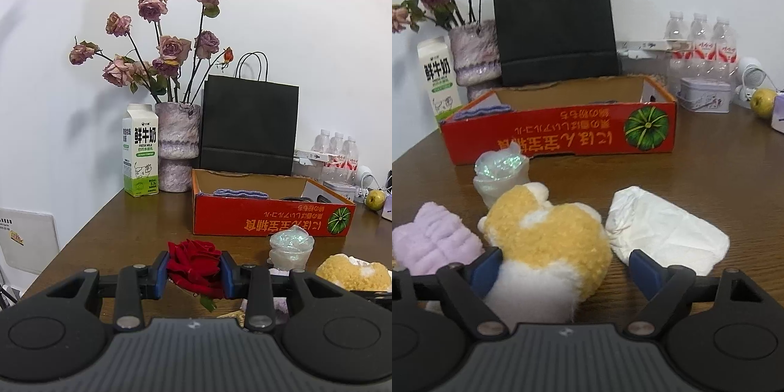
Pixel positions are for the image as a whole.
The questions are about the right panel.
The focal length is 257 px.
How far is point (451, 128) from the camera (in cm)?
33.2
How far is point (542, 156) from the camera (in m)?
0.355
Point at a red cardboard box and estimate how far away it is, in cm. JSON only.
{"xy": [560, 138], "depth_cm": 32.8}
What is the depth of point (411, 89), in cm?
67.2
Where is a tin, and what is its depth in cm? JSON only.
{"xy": [706, 94], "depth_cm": 44.6}
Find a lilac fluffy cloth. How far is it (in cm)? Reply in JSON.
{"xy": [432, 244], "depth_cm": 15.2}
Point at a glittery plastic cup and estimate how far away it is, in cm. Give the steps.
Location: (500, 175)
Endpoints: (475, 188), (525, 155)
Span in pixels = √((525 − 475)² + (188 − 155)²) = 60 px
Physical span ≈ 5.8 cm
Depth = focal length × physical span / span in pixels = 257 × 5.8 / 60 = 24.8 cm
